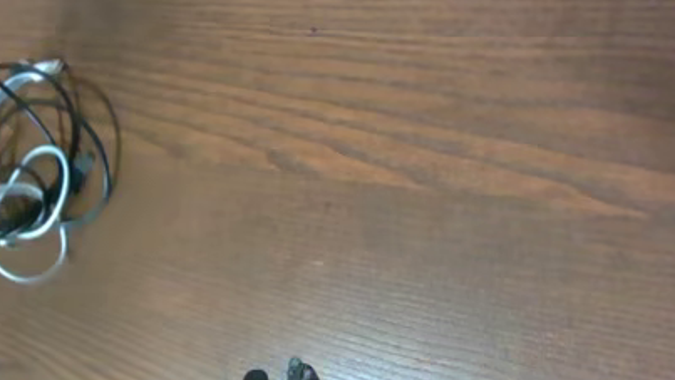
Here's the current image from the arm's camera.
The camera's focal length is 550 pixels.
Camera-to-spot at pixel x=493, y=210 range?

303 mm.

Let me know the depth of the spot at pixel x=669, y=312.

270 mm.

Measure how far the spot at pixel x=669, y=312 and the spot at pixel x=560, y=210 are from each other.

66 mm.

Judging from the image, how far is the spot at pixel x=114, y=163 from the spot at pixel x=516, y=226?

282 mm.

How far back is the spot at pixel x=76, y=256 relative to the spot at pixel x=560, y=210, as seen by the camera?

101 mm.

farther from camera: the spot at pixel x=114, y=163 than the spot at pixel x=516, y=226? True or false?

True.

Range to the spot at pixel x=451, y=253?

306 mm.

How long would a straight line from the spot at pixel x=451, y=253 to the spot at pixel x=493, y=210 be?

32 mm.

